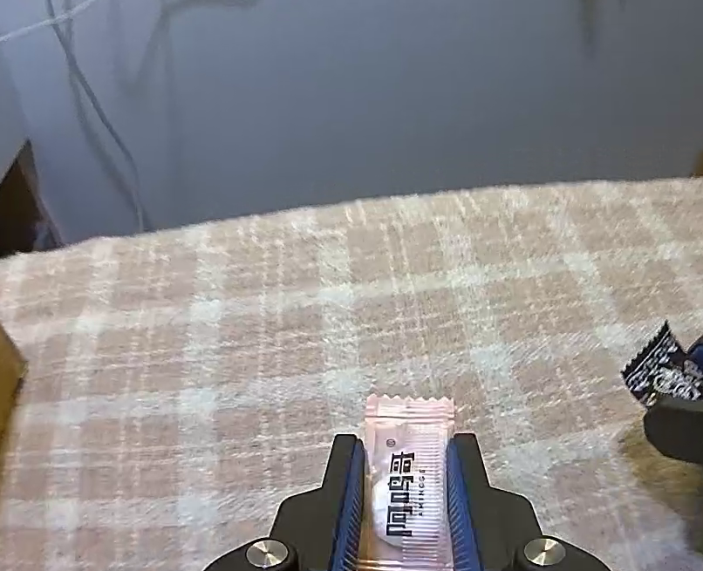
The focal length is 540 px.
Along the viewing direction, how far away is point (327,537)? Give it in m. 0.083 meters
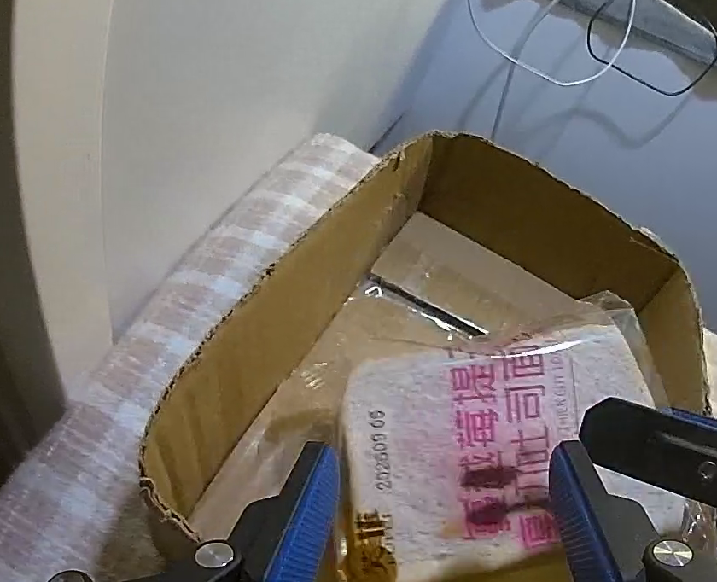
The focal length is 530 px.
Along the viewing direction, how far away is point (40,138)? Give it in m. 0.113 meters
